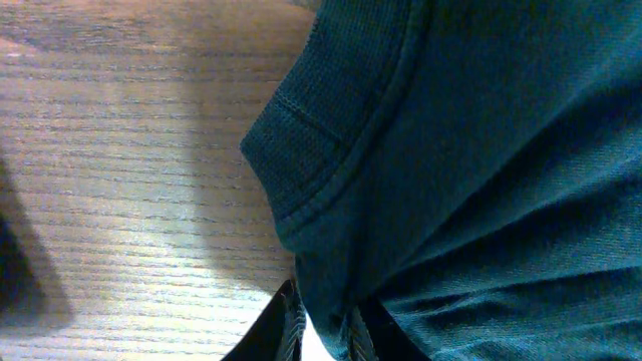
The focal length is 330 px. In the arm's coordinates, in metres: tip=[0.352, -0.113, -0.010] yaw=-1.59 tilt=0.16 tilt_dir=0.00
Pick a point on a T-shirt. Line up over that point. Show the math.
T-shirt: pixel (442, 144)
Where the gripper would land: (320, 296)
Offset right in the image: about 0.030 m
Offset up in the image: about 0.045 m
Image right, in the arm's axes = (cos(yaw), sin(yaw)) = (cos(-1.59), sin(-1.59)) = (-0.019, -1.000)
Image up, in the arm's axes = (-sin(yaw), cos(yaw)) = (1.000, -0.019)
Move = offset right * image right + offset up * image up = 0.030 * (-0.019, -1.000) + 0.045 * (1.000, -0.019) = (0.044, -0.031) m
Target = tip + move = (0.352, -0.113) + (0.044, -0.031) = (0.396, -0.144) m
Distance to move = sqrt(0.044^2 + (-0.031)^2) = 0.054 m
Lined up to begin with (within 0.02 m)? 0.054 >= 0.02, so no
